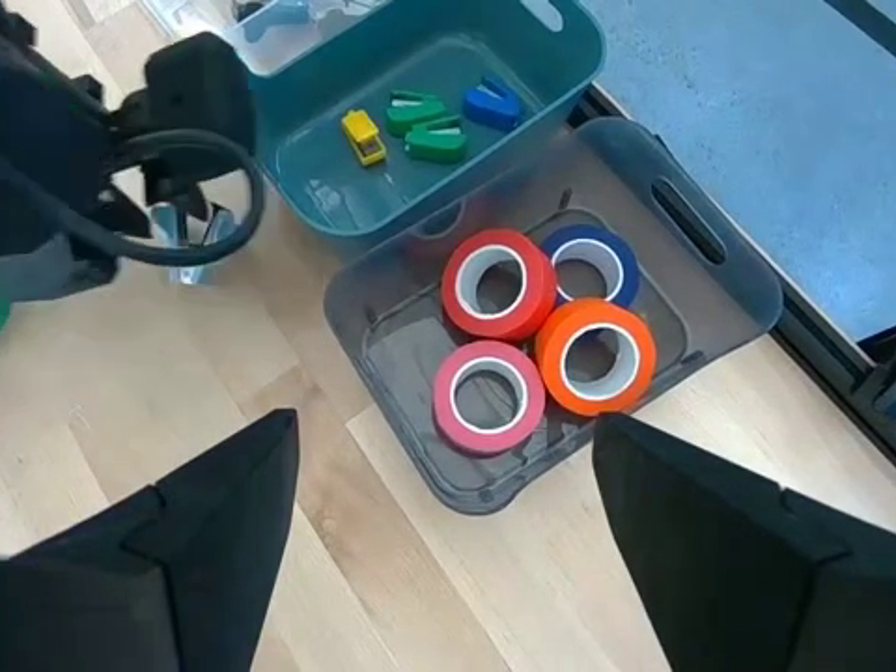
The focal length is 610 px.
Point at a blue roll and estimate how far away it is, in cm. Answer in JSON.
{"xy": [581, 243], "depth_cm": 36.2}
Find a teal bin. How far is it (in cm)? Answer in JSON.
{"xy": [420, 45], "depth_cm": 42.8}
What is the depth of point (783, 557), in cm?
6.2
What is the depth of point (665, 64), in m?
1.373
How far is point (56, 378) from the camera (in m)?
0.382
